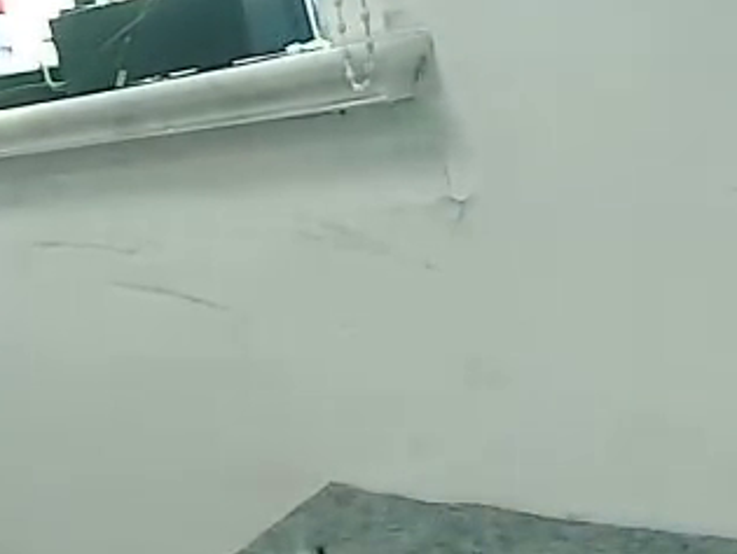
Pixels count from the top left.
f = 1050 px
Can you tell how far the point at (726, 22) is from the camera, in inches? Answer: 19 in
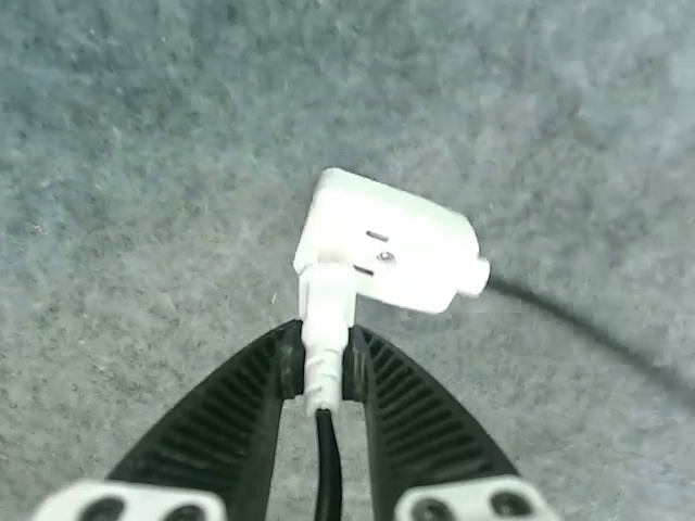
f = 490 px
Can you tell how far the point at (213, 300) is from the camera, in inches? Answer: 7 in
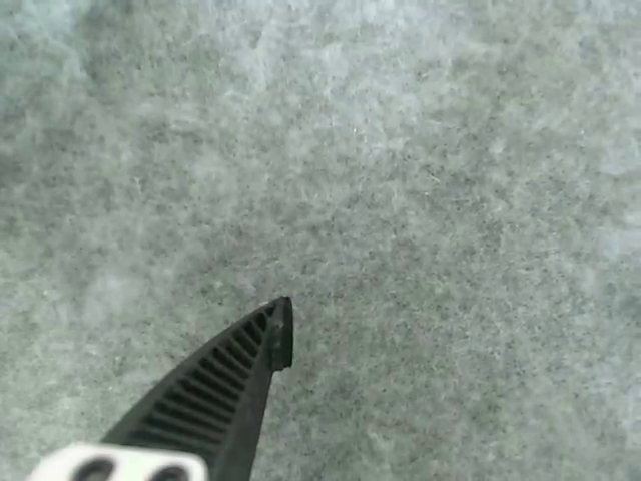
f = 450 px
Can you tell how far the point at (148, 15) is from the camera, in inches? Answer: 6 in
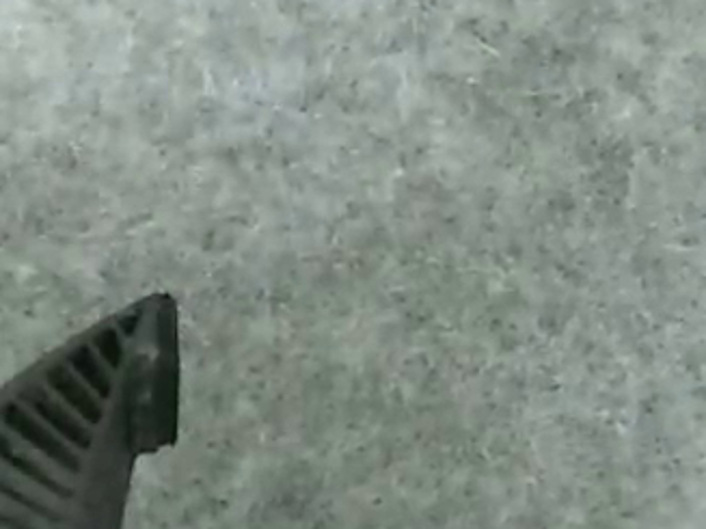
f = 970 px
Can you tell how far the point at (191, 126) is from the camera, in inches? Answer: 5 in
